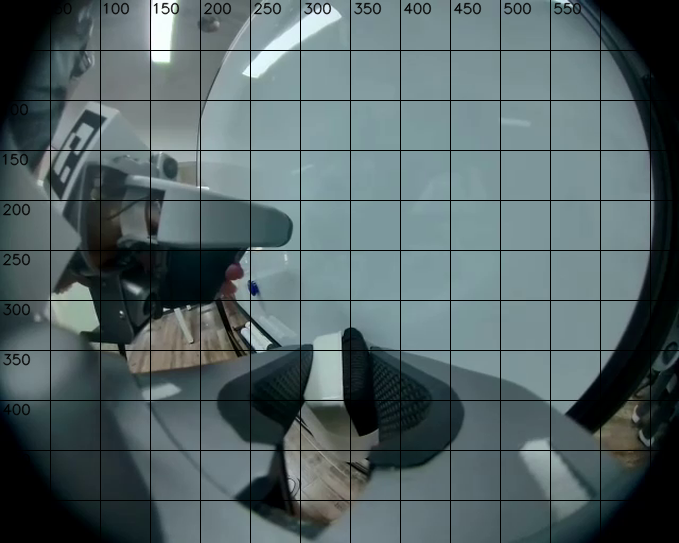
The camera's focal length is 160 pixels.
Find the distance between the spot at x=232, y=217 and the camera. 0.077 m
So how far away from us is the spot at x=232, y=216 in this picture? 0.077 m
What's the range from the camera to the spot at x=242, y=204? 0.080 m
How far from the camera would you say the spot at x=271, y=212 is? 0.094 m
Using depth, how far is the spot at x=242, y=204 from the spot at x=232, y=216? 0.009 m
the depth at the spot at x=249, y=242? 0.085 m
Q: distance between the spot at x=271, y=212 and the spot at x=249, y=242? 0.024 m
